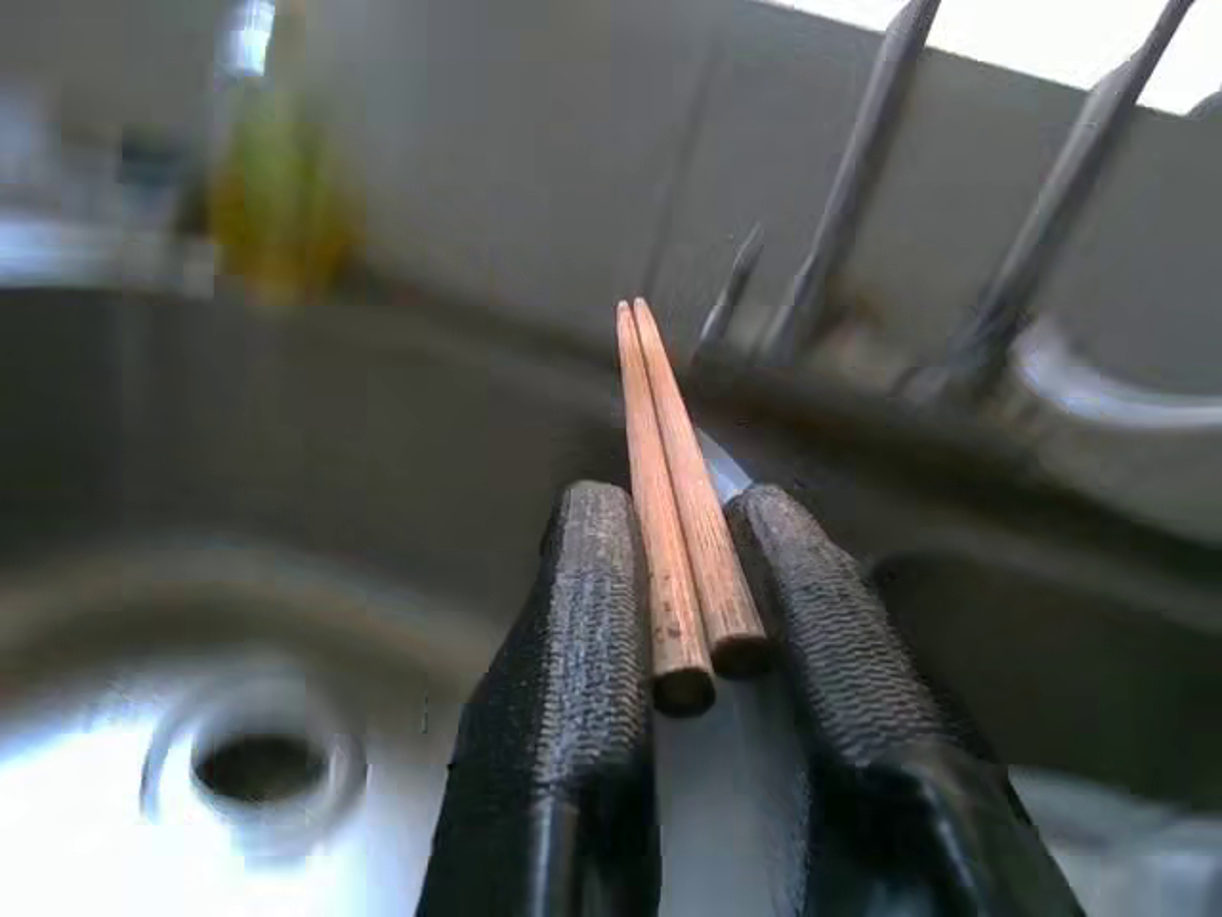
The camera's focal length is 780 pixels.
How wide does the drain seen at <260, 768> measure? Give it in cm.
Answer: About 3.9 centimetres
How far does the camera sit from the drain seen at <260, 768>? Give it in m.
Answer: About 0.414 metres
